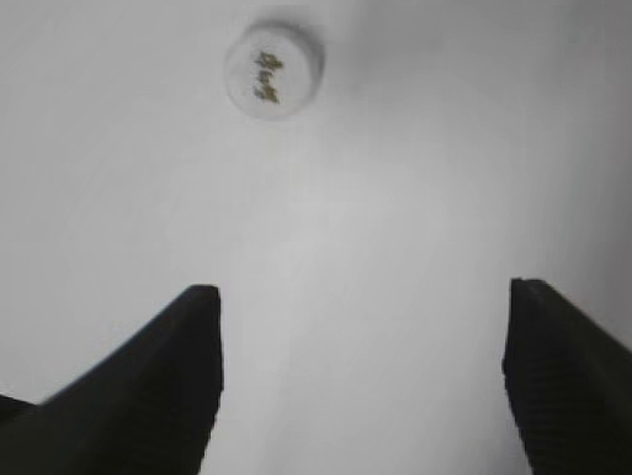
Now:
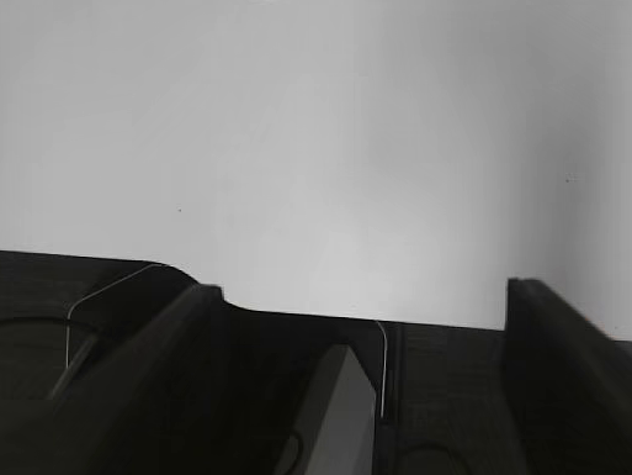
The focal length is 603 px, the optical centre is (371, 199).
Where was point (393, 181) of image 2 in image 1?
[410, 402]
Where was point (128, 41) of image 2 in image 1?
[32, 129]
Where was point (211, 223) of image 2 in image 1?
hidden
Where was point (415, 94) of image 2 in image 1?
[472, 306]
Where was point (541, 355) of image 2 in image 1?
on the gripper
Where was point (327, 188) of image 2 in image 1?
[314, 387]
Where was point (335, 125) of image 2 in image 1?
[342, 316]
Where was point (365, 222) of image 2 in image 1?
[359, 438]
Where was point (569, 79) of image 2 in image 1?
out of view
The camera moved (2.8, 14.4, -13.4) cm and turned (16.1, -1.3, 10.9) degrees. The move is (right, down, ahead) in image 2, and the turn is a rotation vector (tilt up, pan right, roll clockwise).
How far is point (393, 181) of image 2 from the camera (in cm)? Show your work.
In image 1: (410, 402)
Lens distortion: small
Without the rotation = (410, 402) rotated by (-16.1, 1.3, -10.9) degrees = (492, 601)
Parallax in y = 601 - 181 = 420 px
Pixels from centre = 601 - 199 = 402 px
Depth = (focal length * move down - pixels from centre * move ahead) / parallax = (603 * 14.4 - 402 * (-13.4)) / 420 = (8683.2 - (-5386.8)) / 420 = 14070 / 420 = 33.5 cm
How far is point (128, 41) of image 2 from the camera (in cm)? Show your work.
In image 1: (32, 129)
Lens distortion: small
Without the rotation = (32, 129) rotated by (-16.1, 1.3, -10.9) degrees = (52, 364)
Parallax in y = 364 - 41 = 323 px
Pixels from centre = 364 - 199 = 165 px
Depth = (focal length * move down - pixels from centre * move ahead) / parallax = (603 * 14.4 - 165 * (-13.4)) / 323 = (8683.2 - (-2211)) / 323 = 10894.2 / 323 = 33.7 cm
